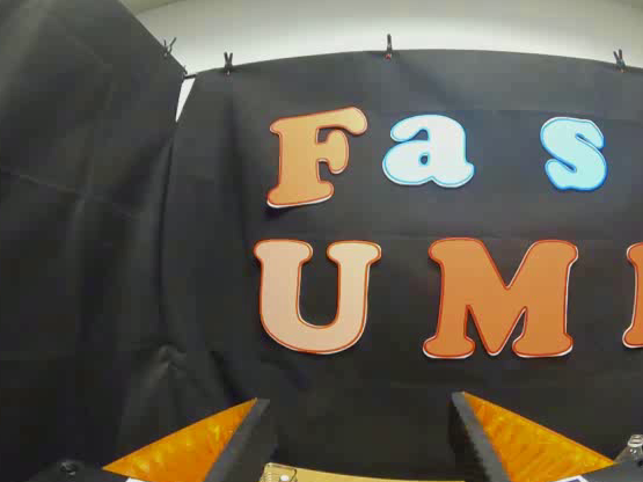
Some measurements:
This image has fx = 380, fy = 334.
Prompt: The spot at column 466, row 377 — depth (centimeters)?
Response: 73.1 centimeters

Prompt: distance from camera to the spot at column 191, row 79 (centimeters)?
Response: 112.7 centimeters

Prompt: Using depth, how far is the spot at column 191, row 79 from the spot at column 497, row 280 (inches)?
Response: 46.7 inches

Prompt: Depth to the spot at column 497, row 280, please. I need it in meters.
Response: 0.745 meters

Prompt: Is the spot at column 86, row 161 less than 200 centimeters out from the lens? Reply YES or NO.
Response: YES

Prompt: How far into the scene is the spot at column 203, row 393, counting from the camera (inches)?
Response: 34.9 inches

